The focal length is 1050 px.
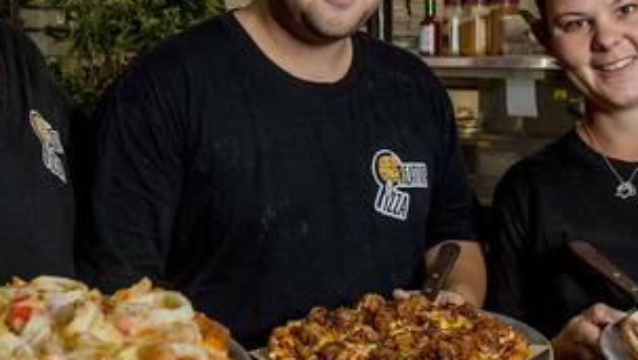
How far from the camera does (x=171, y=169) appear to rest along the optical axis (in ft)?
5.38

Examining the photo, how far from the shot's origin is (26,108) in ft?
5.25

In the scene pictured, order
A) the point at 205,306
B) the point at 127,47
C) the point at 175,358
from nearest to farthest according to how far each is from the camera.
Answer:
the point at 175,358 → the point at 205,306 → the point at 127,47

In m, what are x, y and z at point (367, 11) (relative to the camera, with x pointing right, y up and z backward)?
(0.08, 0.27, -1.70)

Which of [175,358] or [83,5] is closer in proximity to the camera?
[175,358]

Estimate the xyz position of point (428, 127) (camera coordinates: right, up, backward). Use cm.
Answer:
(19, 9, -187)

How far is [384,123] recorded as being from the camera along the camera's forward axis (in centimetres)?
179

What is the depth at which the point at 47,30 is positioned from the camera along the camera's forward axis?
517cm

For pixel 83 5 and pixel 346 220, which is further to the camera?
pixel 83 5

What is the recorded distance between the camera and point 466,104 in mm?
4876

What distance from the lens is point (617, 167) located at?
181 cm

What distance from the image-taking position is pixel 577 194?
1.80m

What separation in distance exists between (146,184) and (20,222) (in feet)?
0.70

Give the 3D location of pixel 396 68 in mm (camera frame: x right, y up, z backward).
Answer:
(138, 199, -1875)

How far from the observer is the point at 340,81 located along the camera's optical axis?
1.77 metres

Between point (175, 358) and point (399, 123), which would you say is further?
point (399, 123)

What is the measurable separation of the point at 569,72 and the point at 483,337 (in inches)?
21.1

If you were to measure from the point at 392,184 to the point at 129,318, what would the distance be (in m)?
0.62

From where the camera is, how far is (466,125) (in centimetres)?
481

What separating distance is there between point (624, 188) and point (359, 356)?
23.1 inches

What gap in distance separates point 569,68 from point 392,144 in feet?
1.10

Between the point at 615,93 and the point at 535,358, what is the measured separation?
1.63ft

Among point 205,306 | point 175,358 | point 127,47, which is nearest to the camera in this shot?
point 175,358
